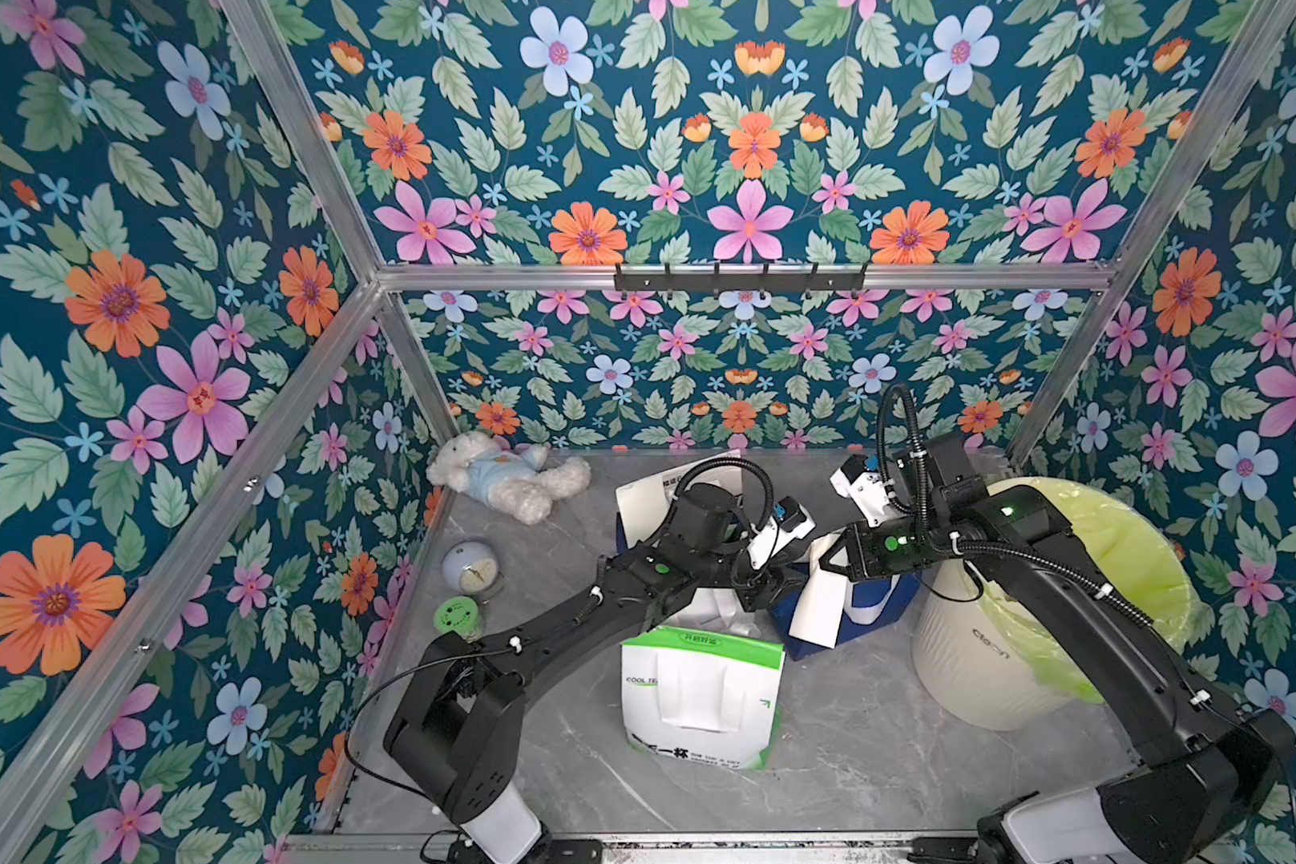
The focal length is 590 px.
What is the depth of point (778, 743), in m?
0.860
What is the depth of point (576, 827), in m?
0.791
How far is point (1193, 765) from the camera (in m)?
0.396
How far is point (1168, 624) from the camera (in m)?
0.651
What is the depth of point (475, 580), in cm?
98.2
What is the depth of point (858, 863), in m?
0.762
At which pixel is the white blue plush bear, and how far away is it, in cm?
(517, 483), 104.1 cm
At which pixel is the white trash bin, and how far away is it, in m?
(966, 648), 0.710 m
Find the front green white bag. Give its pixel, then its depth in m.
(703, 684), 0.724 m
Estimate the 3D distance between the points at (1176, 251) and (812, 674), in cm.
82.5
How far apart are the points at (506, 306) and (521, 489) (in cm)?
31.4
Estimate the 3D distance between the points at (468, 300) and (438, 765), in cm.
79.5
